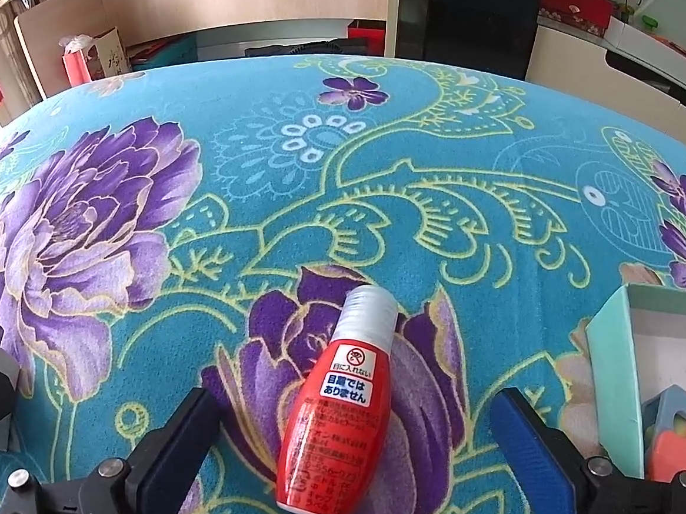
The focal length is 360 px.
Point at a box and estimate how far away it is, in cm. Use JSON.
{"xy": [613, 360], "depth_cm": 9.8}
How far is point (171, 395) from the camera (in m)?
0.11
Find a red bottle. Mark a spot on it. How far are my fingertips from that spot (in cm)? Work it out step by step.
Where the fingertips would meet: pixel (354, 393), depth: about 12.9 cm
Red bottle: pixel (333, 419), depth: about 9.3 cm
Ahead = object depth - fingertip depth = 9.3 - 12.9 = -3.6 cm
Right of the fingertips: about -0.6 cm
Down from the fingertips: about -0.3 cm
Total distance = sqrt(ahead^2 + right^2 + down^2) = sqrt((-3.6)^2 + (-0.6)^2 + (-0.3)^2) = 3.7 cm
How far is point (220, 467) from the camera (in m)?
0.10
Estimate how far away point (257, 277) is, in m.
0.14
